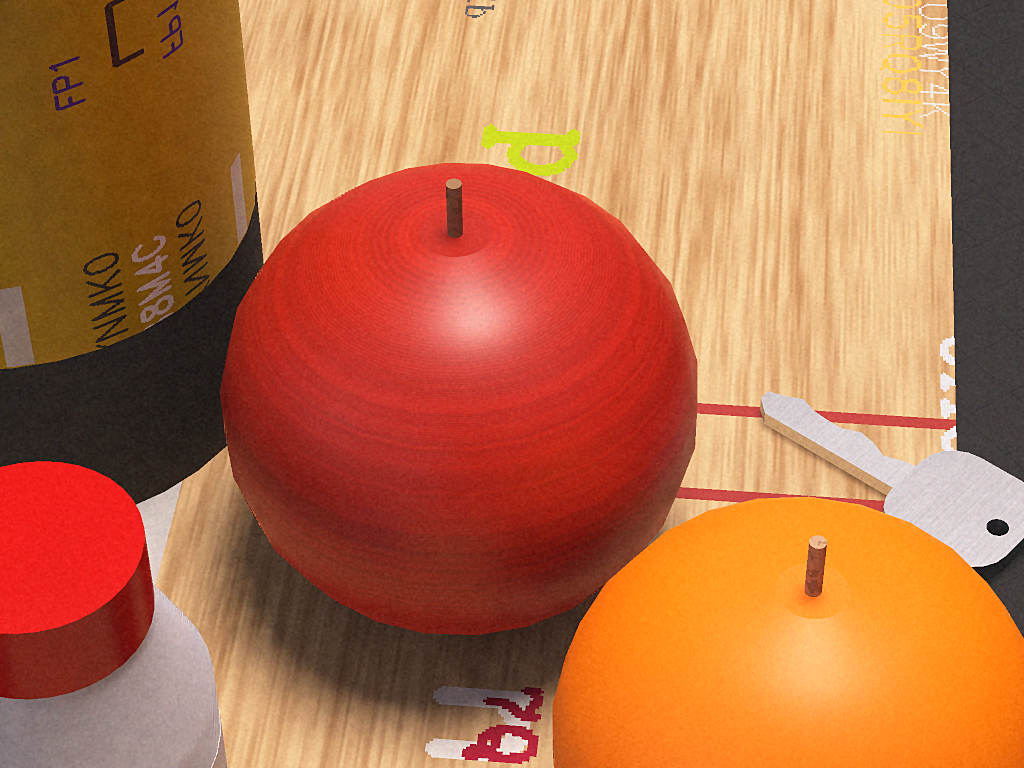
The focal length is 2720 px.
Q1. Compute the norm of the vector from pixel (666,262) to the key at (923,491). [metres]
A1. ~0.079 m

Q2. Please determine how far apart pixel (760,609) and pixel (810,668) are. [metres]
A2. ~0.012 m

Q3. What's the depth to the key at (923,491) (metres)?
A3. ~0.486 m

